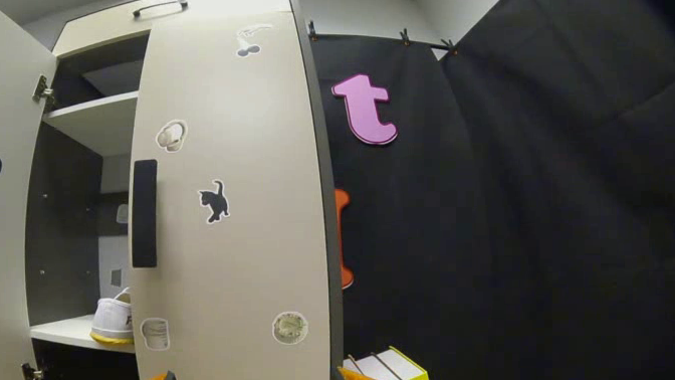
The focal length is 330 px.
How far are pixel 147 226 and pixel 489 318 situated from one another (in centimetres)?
91.0

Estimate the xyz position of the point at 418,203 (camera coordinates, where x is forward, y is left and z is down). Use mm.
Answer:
(892, -231, 38)

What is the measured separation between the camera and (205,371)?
0.313 metres

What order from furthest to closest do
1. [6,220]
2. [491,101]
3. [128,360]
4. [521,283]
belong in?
[491,101]
[521,283]
[128,360]
[6,220]

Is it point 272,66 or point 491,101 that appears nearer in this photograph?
point 272,66

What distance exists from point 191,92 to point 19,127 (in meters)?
0.319

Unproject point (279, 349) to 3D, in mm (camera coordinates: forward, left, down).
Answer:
(337, 60, 216)

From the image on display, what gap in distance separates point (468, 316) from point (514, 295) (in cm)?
15.1

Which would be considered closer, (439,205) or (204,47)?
(204,47)

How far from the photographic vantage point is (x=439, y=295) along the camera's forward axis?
0.814 m

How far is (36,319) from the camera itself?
1.070 ft

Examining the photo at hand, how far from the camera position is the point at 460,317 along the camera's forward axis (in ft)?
2.614

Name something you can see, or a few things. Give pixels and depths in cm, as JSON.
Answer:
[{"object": "shoe cabinet", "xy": [86, 115], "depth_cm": 44.3}]

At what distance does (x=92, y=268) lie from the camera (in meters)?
0.553

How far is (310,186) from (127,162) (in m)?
0.550

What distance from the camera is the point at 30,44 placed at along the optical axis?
322mm

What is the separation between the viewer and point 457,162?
0.945 meters

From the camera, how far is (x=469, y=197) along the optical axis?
2.991ft
